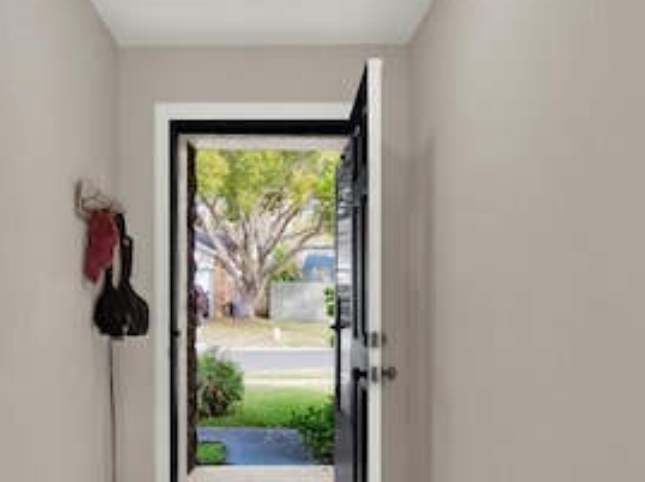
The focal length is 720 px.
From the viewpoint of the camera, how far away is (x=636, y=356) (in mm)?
1353

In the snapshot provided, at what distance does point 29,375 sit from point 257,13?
181 centimetres

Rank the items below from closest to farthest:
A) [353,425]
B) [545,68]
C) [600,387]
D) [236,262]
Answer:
[600,387] < [545,68] < [353,425] < [236,262]

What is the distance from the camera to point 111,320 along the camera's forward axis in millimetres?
2882

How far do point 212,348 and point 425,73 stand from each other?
4.93m

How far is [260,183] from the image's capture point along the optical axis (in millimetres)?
10643

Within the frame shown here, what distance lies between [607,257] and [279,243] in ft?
33.9

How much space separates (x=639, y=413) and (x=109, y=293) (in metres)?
2.16

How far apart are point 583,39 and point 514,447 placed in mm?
1050

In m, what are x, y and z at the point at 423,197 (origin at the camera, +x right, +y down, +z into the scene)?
(0.42, -0.17, 3.13)

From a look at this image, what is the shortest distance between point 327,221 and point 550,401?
964 cm

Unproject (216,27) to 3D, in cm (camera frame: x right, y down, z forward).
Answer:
(-48, -94, 326)

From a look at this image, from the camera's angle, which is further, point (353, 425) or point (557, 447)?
point (353, 425)

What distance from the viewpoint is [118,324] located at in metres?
2.89

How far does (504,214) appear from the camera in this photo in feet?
6.87

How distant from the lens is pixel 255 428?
22.1ft

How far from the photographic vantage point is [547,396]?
175 centimetres

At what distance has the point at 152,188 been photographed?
3372 millimetres

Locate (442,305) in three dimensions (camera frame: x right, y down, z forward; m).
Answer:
(0.44, 0.25, 2.76)

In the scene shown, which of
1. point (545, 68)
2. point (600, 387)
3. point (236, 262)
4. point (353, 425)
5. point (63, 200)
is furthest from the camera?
point (236, 262)

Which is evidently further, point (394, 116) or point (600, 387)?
point (394, 116)

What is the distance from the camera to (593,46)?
1.55 metres
